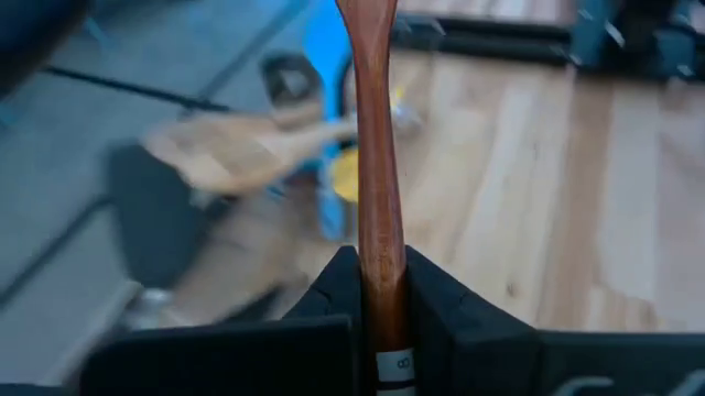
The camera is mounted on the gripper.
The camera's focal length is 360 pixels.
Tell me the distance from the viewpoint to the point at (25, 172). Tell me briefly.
75.2in from the camera.
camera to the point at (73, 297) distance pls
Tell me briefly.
The camera is 54.2in from the point at (73, 297).
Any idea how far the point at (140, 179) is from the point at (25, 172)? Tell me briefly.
Approximately 90.0in.
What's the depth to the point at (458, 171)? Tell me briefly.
Roughly 15.1in from the viewpoint.
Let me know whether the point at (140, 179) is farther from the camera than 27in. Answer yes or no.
no
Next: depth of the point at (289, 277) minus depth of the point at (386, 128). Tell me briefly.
The gap is 9.6in.
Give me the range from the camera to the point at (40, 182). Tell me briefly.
Maybe 72.4in.
